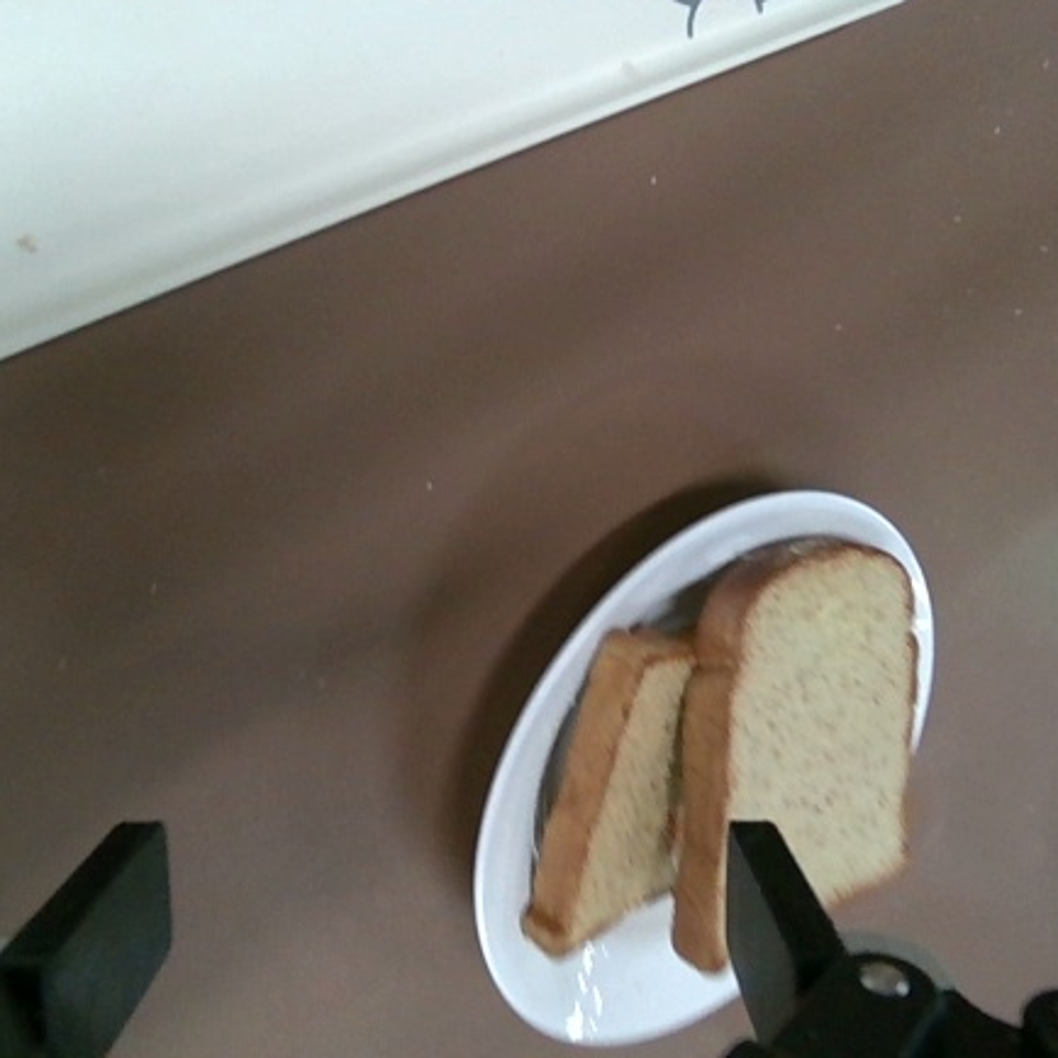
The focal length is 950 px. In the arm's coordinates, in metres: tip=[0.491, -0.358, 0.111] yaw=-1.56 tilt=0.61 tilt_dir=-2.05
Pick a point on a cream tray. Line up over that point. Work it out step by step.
Cream tray: at (162, 108)
Where the gripper would land: (245, 586)
Offset right in the image ≈ -0.005 m
Offset up in the image ≈ 0.122 m
Image right, in the arm's axes = (cos(yaw), sin(yaw)) = (cos(-1.56), sin(-1.56)) = (0.011, -1.000)
Image up, in the arm's axes = (-sin(yaw), cos(yaw)) = (1.000, 0.011)
Move = offset right * image right + offset up * image up = -0.005 * (0.011, -1.000) + 0.122 * (1.000, 0.011) = (0.122, 0.006) m
Target = tip + move = (0.491, -0.358) + (0.122, 0.006) = (0.613, -0.352) m
Distance to move = sqrt(0.122^2 + 0.006^2) = 0.122 m
Lined up before the move (within 0.02 m)? 0.122 >= 0.02, so no
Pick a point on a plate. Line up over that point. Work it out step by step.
Plate: at (552, 795)
Where the gripper would land: (245, 586)
Offset right in the image ≈ 0.084 m
Offset up in the image ≈ -0.089 m
Image right, in the arm's axes = (cos(yaw), sin(yaw)) = (cos(-1.56), sin(-1.56)) = (0.011, -1.000)
Image up, in the arm's axes = (-sin(yaw), cos(yaw)) = (1.000, 0.011)
Move = offset right * image right + offset up * image up = 0.084 * (0.011, -1.000) + (-0.089) * (1.000, 0.011) = (-0.088, -0.085) m
Target = tip + move = (0.491, -0.358) + (-0.088, -0.085) = (0.403, -0.443) m
Distance to move = sqrt((-0.088)^2 + (-0.085)^2) = 0.122 m
Lined up before the move (within 0.02 m)? 0.122 >= 0.02, so no
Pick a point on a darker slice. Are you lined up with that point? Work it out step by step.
Darker slice: at (603, 803)
Where the gripper would land: (245, 586)
Offset right in the image ≈ 0.093 m
Offset up in the image ≈ -0.085 m
Image right, in the arm's axes = (cos(yaw), sin(yaw)) = (cos(-1.56), sin(-1.56)) = (0.011, -1.000)
Image up, in the arm's axes = (-sin(yaw), cos(yaw)) = (1.000, 0.011)
Move = offset right * image right + offset up * image up = 0.093 * (0.011, -1.000) + (-0.085) * (1.000, 0.011) = (-0.084, -0.094) m
Target = tip + move = (0.491, -0.358) + (-0.084, -0.094) = (0.407, -0.452) m
Distance to move = sqrt((-0.084)^2 + (-0.094)^2) = 0.126 m
Lined up (within 0.02 m)? 0.126 >= 0.02, so no
